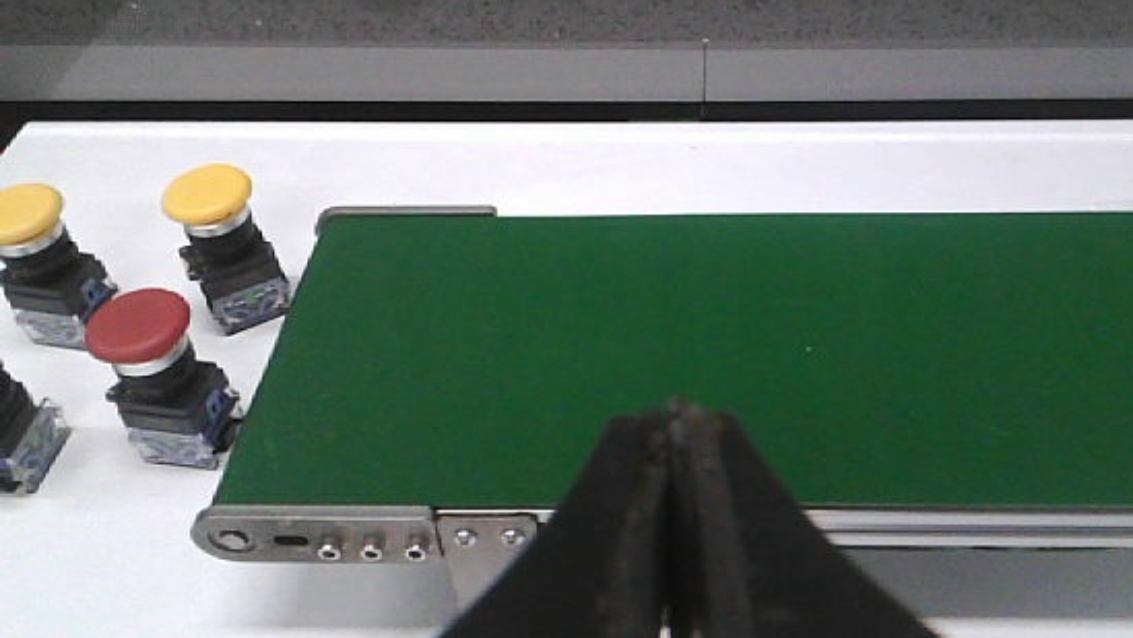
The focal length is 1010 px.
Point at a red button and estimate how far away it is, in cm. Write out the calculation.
Location: (139, 325)
Endpoints: (87, 326), (186, 326)
Apparent size = 186 - 87 = 99 px
Actual size ~ 3.7 cm
Distance = focal length * actual size / apparent size = 1010 * 3.7 / 99 = 37.7 cm
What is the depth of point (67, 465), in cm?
43.4
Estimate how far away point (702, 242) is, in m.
0.433
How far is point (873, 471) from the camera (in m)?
0.346
